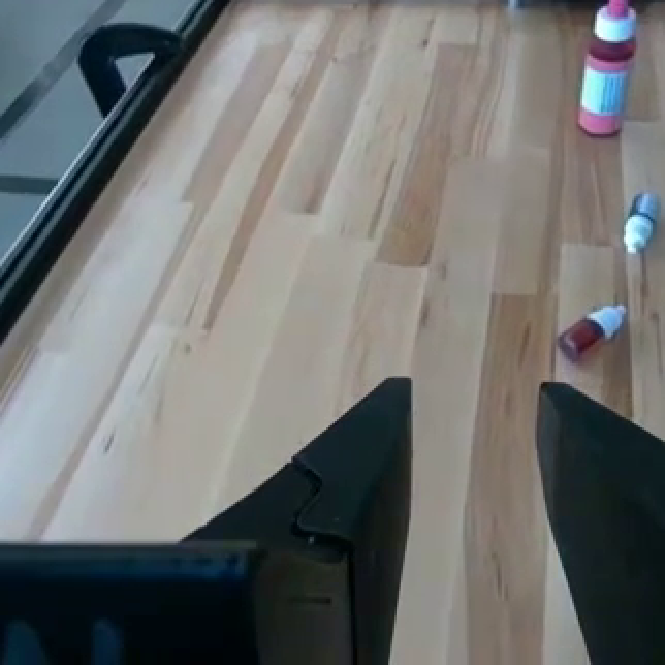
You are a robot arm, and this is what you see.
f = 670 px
Should the gripper move to the right or to the left in order to pull away from the pink bottle?
Left
Would the fingertips overshoot the level of the pink bottle were the gripper moved 100 cm forward along its axis? (yes/no)
Yes
